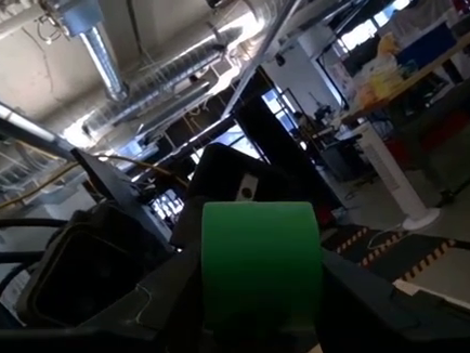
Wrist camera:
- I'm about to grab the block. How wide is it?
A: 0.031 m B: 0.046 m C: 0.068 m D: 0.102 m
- A
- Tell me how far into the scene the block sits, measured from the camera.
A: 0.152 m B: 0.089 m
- B
